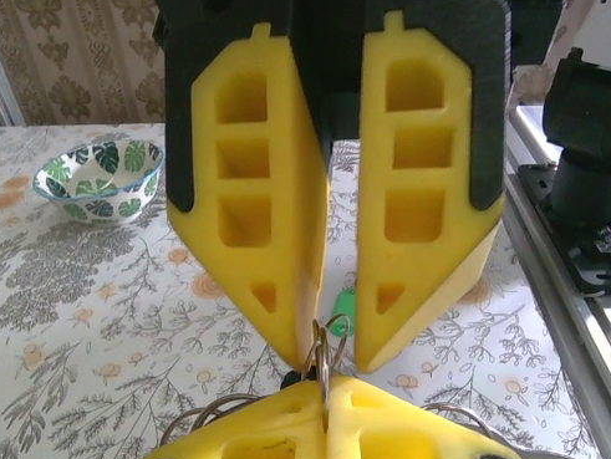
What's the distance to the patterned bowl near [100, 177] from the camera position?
52.4 cm
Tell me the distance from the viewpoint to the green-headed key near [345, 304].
37.3 cm
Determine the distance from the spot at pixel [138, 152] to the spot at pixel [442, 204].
48.6 cm
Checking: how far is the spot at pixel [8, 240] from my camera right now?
47.8 cm
